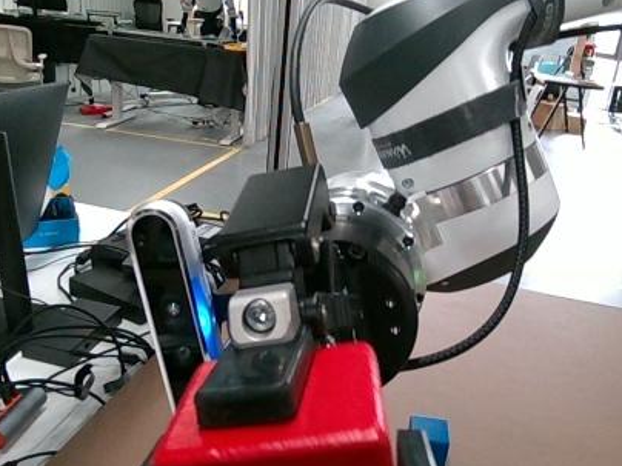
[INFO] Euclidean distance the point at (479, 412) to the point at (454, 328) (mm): 270
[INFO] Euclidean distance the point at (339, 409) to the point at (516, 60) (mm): 303
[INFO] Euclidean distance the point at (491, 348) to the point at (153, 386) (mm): 616
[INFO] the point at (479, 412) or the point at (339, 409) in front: point at (339, 409)
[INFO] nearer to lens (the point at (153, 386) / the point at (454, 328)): point at (153, 386)
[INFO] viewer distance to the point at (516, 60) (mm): 365
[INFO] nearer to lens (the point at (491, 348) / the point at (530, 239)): point at (530, 239)
